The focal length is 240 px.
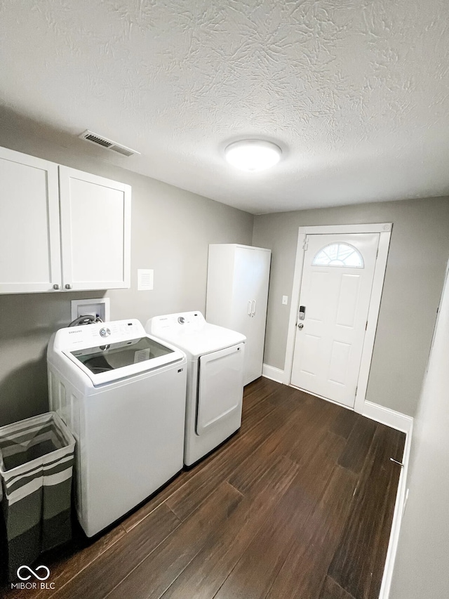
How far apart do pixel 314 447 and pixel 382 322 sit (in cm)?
147

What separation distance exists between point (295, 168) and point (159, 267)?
4.90 ft

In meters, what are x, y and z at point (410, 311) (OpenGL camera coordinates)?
(1.89, -0.12, -2.45)

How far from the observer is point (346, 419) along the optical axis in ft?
8.84

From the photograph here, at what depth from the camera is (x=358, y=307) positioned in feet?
9.11

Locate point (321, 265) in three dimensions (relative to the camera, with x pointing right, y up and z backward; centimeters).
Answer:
(121, 42, -301)

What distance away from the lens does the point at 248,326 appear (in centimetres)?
312

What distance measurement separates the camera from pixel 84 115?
1325 mm

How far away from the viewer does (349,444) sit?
91.1 inches

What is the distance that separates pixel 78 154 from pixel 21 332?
1333mm

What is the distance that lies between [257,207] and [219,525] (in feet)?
10.1

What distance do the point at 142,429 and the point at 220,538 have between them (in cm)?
79

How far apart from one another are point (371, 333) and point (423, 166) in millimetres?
1664

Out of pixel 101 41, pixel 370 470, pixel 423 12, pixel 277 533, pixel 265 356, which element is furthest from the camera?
pixel 265 356

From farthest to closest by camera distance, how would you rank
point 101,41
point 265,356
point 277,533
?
point 265,356 > point 277,533 > point 101,41

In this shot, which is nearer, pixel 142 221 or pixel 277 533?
pixel 277 533

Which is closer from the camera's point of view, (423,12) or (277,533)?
(423,12)

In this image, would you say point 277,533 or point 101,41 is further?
point 277,533

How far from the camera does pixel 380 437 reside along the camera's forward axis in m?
2.44

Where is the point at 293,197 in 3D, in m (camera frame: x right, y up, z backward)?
(0.74, 1.09, -2.60)

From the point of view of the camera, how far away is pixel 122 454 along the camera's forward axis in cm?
145

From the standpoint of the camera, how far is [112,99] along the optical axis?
1166 mm

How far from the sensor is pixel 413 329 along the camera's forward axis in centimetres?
244
